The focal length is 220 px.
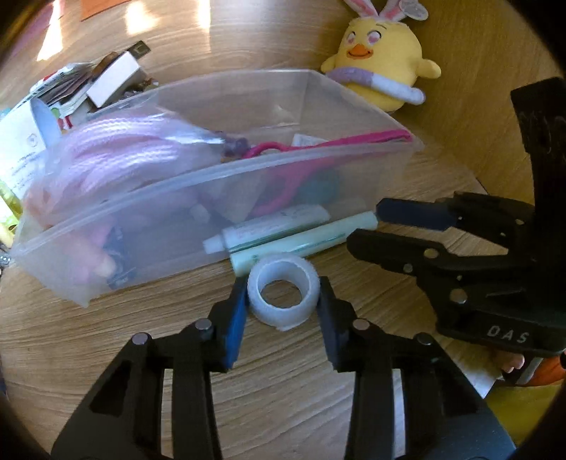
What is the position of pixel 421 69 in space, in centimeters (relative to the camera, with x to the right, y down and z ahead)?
(19.7, -22.6, 19.6)

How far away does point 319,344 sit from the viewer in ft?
0.367

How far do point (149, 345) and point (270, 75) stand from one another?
23.7cm

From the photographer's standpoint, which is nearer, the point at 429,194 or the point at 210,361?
the point at 210,361

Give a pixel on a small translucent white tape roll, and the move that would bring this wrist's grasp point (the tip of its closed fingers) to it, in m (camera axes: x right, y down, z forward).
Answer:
[282,293], offset (0.000, 0.004, -0.002)

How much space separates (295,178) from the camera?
0.099 m

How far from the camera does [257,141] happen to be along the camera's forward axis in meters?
0.219

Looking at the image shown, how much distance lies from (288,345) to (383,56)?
347 millimetres

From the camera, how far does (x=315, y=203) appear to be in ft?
0.414

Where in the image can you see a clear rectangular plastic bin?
(318,166)

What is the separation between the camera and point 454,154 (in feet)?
0.859

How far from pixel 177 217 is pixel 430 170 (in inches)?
11.14

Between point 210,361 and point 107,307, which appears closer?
point 210,361

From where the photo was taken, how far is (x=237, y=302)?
9.5 centimetres

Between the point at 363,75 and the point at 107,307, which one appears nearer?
the point at 107,307

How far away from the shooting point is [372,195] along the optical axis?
14.8 centimetres

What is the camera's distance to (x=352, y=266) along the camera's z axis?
142 mm

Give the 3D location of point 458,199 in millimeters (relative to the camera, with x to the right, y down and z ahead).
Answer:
(121, -21, 113)

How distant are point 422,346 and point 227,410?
0.332 ft

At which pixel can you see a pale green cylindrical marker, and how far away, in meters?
(304,241), 0.135 meters
